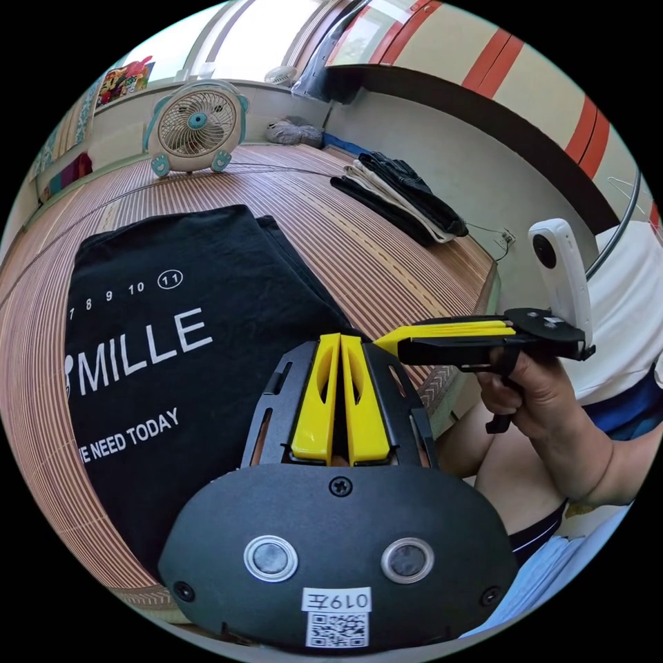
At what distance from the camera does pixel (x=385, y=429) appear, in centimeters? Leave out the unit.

6.9

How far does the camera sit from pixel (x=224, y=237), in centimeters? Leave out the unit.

23.9

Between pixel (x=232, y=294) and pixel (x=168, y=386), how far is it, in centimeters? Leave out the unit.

12.4

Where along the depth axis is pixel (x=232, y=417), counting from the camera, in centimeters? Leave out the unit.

14.9

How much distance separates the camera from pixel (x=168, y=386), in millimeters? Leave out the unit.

139

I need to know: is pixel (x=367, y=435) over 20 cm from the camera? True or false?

false

